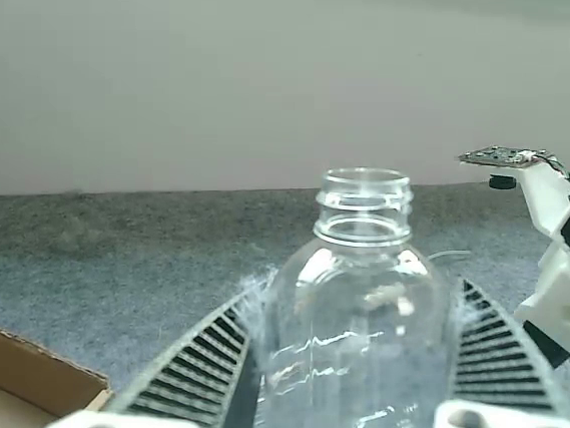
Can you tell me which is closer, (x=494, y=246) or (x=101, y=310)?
(x=101, y=310)

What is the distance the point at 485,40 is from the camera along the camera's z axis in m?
0.477

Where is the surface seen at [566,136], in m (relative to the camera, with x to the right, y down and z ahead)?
(0.363, -0.099, 0.578)

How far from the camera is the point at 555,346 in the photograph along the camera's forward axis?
0.674ft

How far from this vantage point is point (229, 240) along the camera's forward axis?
40.1cm

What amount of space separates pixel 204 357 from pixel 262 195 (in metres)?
0.378

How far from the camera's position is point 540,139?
570 millimetres

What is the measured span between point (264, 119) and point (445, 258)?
8.64 inches

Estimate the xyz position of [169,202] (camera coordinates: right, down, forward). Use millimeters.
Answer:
(-112, -11, 443)

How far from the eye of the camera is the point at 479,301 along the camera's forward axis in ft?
0.357

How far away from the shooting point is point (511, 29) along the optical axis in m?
0.477

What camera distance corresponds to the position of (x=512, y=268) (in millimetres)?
412

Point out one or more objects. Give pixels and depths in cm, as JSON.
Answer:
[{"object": "box", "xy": [26, 368], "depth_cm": 22.9}]

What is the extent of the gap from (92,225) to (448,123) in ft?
1.283

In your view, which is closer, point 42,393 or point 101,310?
point 42,393

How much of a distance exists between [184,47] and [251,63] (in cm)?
6.1

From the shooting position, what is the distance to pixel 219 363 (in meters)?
0.102

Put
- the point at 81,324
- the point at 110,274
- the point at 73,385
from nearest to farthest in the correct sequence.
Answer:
the point at 73,385 < the point at 81,324 < the point at 110,274
